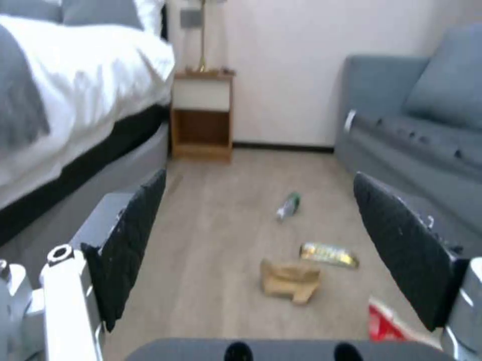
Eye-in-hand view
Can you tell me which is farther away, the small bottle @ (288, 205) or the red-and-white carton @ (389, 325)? The small bottle
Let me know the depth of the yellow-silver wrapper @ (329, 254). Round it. Approx. 91 cm
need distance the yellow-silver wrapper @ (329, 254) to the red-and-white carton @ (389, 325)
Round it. Approx. 32 cm
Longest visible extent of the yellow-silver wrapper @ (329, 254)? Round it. Approx. 21 cm
